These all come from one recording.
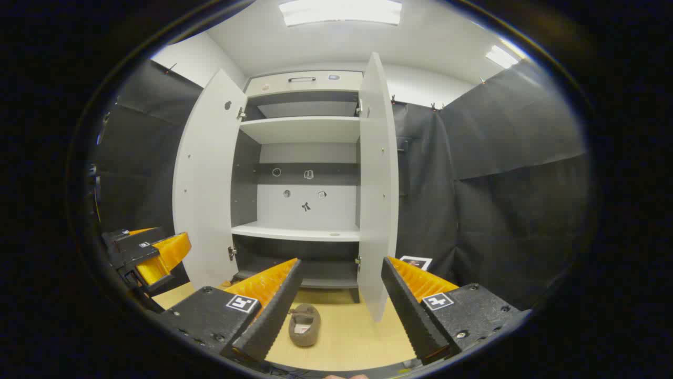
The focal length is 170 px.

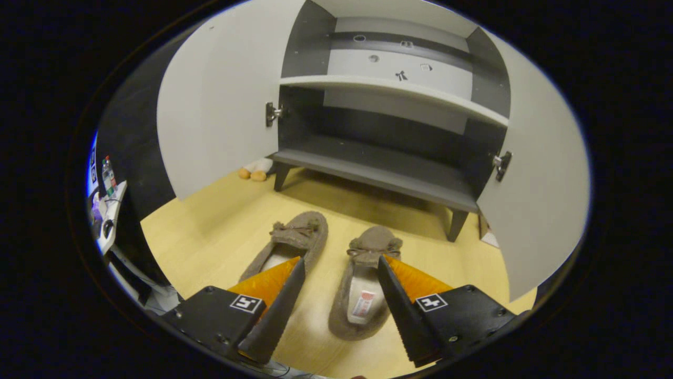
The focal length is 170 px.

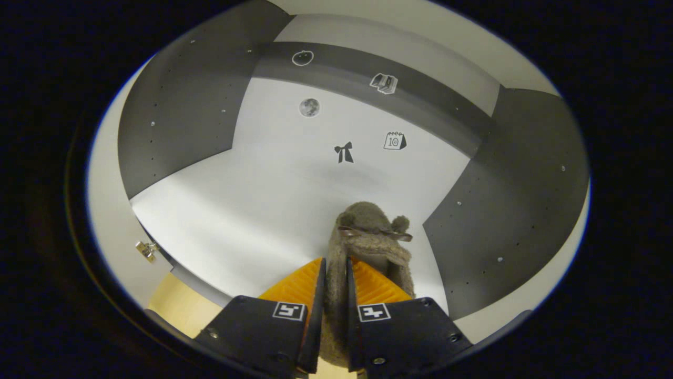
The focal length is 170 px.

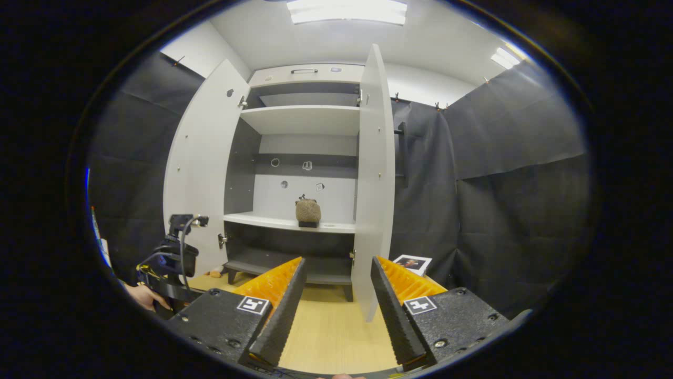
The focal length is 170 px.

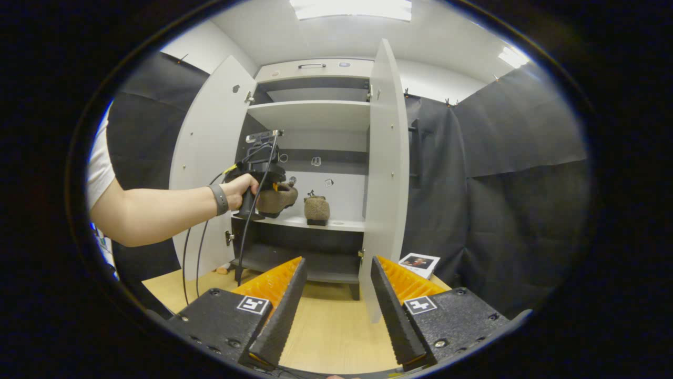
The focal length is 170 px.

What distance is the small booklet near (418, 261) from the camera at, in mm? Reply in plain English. The depth is 646 mm.
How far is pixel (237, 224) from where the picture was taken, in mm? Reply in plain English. Depth: 533 mm.
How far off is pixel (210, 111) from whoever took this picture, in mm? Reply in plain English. Its depth is about 315 mm.
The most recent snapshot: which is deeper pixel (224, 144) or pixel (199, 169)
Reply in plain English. Pixel (224, 144) is more distant.
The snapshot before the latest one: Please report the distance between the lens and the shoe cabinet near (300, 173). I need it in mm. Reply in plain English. Somewhere near 768 mm.
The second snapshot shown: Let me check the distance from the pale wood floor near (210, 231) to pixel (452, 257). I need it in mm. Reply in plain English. Looks like 505 mm.
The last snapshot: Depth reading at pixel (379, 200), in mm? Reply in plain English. I'd say 344 mm.
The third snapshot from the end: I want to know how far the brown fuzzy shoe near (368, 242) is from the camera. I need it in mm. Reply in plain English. Close to 130 mm.
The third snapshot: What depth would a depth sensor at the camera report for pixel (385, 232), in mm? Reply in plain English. 140 mm from the camera.
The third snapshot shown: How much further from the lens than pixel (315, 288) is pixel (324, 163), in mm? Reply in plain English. Pixel (324, 163) is farther by 226 mm.
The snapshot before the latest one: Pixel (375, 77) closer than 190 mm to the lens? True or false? false
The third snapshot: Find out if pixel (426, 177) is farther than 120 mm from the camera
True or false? true
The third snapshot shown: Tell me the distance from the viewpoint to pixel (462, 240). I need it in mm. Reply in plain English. The depth is 199 mm.
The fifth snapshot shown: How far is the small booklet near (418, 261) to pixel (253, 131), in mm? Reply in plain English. Looks like 974 mm.
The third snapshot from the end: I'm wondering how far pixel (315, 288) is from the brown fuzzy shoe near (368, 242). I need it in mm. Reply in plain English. About 60 mm, straight-line.
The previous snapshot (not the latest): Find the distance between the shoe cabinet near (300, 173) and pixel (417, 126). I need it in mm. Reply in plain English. Approximately 938 mm.
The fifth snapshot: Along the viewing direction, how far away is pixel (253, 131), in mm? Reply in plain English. Roughly 606 mm.
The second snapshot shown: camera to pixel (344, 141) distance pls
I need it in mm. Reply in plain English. Around 470 mm.
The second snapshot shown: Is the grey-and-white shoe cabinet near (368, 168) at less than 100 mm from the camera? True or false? false
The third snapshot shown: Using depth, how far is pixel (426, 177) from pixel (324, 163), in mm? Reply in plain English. They're about 204 mm apart.
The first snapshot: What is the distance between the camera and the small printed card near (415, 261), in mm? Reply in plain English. The depth is 697 mm.
